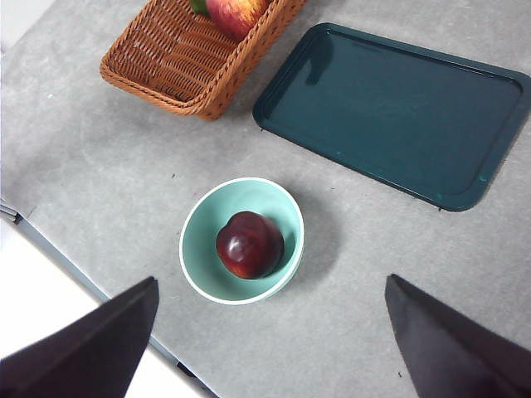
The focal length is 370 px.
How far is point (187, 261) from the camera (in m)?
0.36
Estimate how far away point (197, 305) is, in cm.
38.3
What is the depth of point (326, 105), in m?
0.43
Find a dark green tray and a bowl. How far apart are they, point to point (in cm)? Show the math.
Dark green tray: at (398, 109), depth ≈ 40.2 cm
Bowl: at (200, 265), depth ≈ 37.1 cm
Offset across the image ≈ 26.3 cm
Depth offset = 40.2 - 37.1 = 3.1 cm
Distance = √(offset across the image² + depth offset²) = √(26.3² + 3.1²) = 26.5 cm
